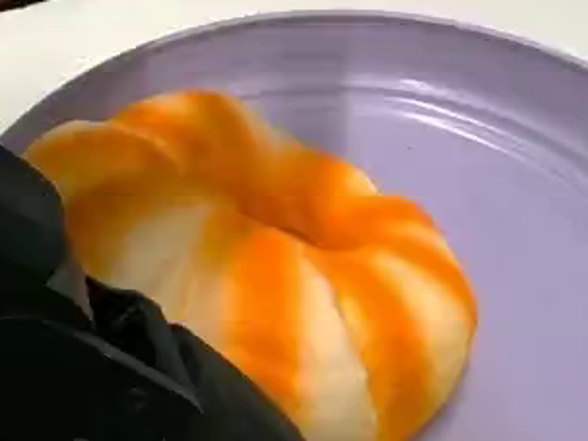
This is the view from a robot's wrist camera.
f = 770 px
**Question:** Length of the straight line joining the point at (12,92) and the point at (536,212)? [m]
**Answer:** ~0.166 m

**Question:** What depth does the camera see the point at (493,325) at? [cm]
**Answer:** About 18.5 cm.

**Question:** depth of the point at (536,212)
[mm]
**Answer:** I'd estimate 207 mm.

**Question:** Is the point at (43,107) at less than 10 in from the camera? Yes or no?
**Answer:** Yes

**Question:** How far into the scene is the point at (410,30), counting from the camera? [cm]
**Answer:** Depth: 22.5 cm.

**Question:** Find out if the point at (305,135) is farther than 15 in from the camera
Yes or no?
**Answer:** No

